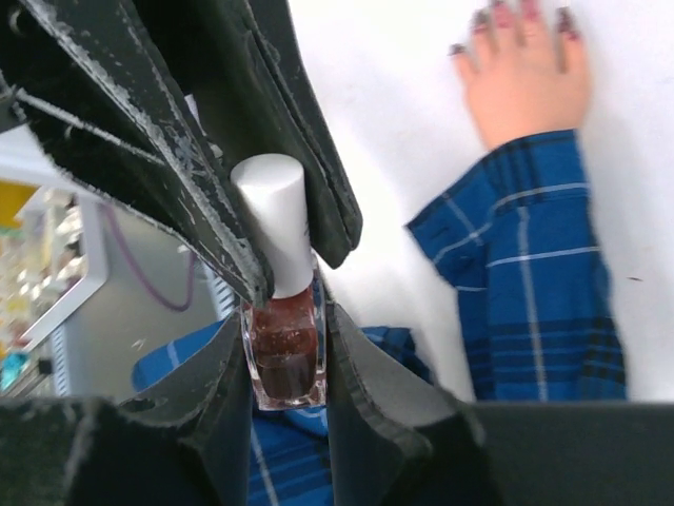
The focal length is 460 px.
The z-distance from the camera to the surface at x=114, y=480 is 4 cm.
The segment joining the surface at x=502, y=161 and the surface at x=401, y=362 has a length of 16 cm.
The camera sees the surface at x=401, y=362 at a depth of 33 cm.
The 3D distance between the surface at x=516, y=378 and the surface at x=442, y=480 comes to 28 cm.
The range from the camera to the surface at x=315, y=39 is 54 cm.
In this image, the depth of the surface at x=365, y=203 is roughly 45 cm.
Behind the surface at x=442, y=480, at a greater camera distance, sits the surface at x=502, y=161, by 29 cm.
